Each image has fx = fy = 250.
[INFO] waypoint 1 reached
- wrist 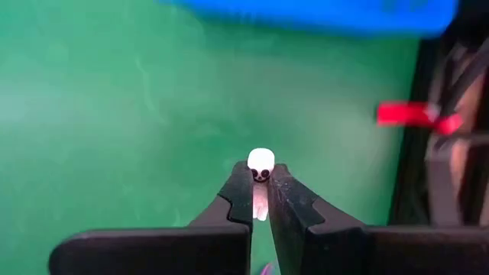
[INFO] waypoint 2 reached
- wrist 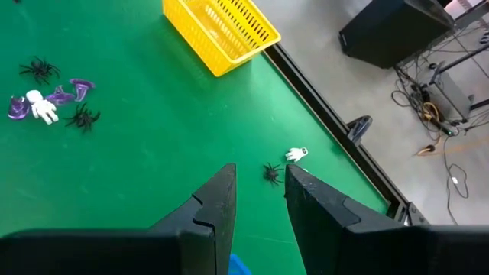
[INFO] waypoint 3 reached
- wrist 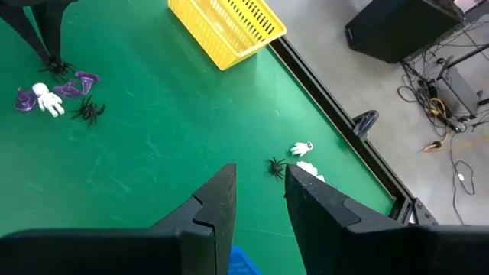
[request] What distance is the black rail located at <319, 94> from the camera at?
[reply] 40.9 cm
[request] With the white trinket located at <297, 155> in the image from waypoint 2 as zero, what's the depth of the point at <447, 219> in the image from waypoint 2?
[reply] 155.1 cm
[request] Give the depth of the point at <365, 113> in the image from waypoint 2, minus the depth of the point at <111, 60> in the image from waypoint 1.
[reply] 178.7 cm
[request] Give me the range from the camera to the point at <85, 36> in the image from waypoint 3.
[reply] 28.7 cm
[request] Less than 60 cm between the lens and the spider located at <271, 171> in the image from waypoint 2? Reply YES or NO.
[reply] YES
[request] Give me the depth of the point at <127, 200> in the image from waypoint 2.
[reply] 24.8 cm
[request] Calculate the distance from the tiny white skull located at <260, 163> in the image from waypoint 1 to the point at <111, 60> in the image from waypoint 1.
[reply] 14.2 cm
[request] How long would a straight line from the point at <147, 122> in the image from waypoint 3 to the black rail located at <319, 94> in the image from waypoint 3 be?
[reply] 27.1 cm
